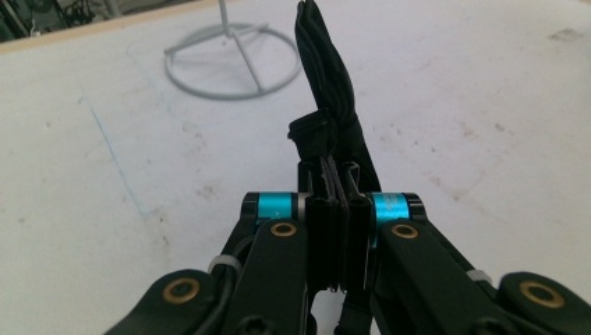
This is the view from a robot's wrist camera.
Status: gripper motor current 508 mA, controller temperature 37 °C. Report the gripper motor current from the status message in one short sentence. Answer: The gripper motor current is 508 mA.
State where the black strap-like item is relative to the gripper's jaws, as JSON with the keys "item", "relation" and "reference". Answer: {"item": "black strap-like item", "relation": "between", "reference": "gripper jaws"}
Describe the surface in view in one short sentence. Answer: It is a flat, whitish tabletop with scuffs, smudges and a few blue marks.
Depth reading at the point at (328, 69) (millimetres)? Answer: 109 millimetres
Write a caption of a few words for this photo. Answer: Robot gripper holding folded black fabric
